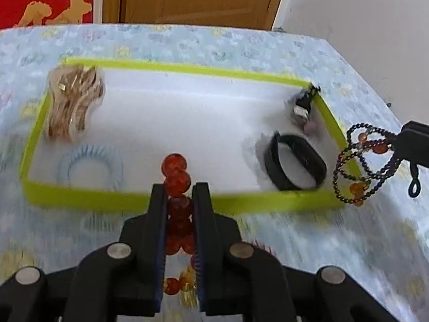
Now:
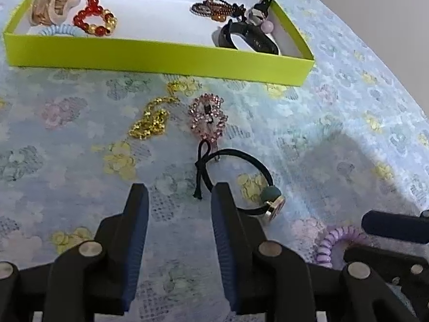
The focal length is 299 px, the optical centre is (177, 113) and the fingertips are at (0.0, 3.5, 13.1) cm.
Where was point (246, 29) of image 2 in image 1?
[292, 141]
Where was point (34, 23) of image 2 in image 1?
[50, 137]
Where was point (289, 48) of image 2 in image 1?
[334, 157]
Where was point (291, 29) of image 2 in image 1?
[332, 124]
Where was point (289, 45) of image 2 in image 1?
[333, 152]
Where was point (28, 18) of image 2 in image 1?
[44, 135]
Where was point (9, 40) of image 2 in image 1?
[28, 184]
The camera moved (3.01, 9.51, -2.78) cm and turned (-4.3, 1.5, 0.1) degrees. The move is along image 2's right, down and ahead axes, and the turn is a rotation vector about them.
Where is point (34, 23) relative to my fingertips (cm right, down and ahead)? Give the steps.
In image 1: (50, 137)
Lens distortion: too large to triangulate
Estimated depth ≈ 26.2 cm
Right of the camera ≈ -14.3 cm
Down from the camera ≈ -9.0 cm
Offset = (right, down, depth) − fingertips = (-14.3, -9.0, 26.2) − (0.0, 3.5, 13.1) = (-14.3, -12.5, 13.1) cm
Would the fingertips close on that exact spot? no
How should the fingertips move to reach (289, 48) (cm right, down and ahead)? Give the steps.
In image 1: (334, 157)
Lens distortion: too large to triangulate
Estimated depth ≈ 29.7 cm
Right of the camera ≈ 11.9 cm
Down from the camera ≈ -6.9 cm
Offset = (right, down, depth) − fingertips = (11.9, -6.9, 29.7) − (0.0, 3.5, 13.1) = (11.9, -10.4, 16.6) cm
Would the fingertips close on that exact spot? no
